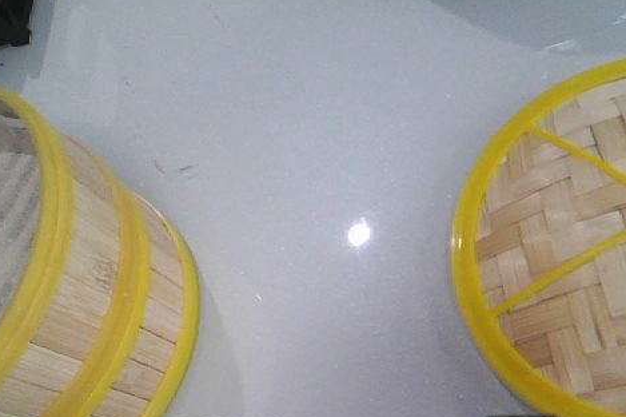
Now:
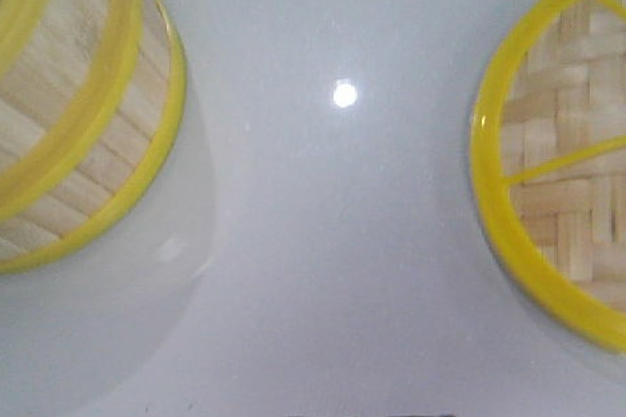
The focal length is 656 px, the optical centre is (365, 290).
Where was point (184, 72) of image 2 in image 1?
[196, 276]
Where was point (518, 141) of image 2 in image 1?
[495, 273]
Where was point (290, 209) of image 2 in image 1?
[307, 376]
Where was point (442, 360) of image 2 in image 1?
out of view
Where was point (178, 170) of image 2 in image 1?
[203, 362]
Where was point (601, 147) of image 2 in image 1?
[568, 265]
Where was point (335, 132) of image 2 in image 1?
[334, 298]
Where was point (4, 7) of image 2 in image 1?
[31, 274]
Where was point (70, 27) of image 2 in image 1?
[89, 273]
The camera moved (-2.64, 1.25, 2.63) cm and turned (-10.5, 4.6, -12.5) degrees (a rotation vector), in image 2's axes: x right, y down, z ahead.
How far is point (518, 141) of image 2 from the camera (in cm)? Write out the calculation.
Same point in image 1: (495, 273)
Lens distortion: small
Without the rotation = (495, 273) rotated by (10.5, -4.6, 12.5) degrees = (457, 176)
Shift in x = 457 − 518 = -61 px
Pixels from centre = 457 − 365 = 92 px
Depth = (focal length × move right − pixels from centre × move ahead) ÷ shift = (656 × (-2.64) − 92 × 2.63) ÷ (-61) = (-1731.84 − 241.96) ÷ (-61) = -1973.8 ÷ (-61) = 32.4 cm
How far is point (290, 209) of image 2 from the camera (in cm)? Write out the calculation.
Same point in image 1: (307, 376)
Lens distortion: small
Without the rotation = (307, 376) rotated by (10.5, -4.6, 12.5) degrees = (250, 236)
Shift in x = 250 − 290 = -40 px
Pixels from centre = 250 − 365 = -115 px
Depth = (focal length × move right − pixels from centre × move ahead) ÷ shift = (656 × (-2.64) − (-115) × 2.63) ÷ (-40) = (-1731.84 − (-302.45)) ÷ (-40) = -1429.39 ÷ (-40) = 35.7 cm
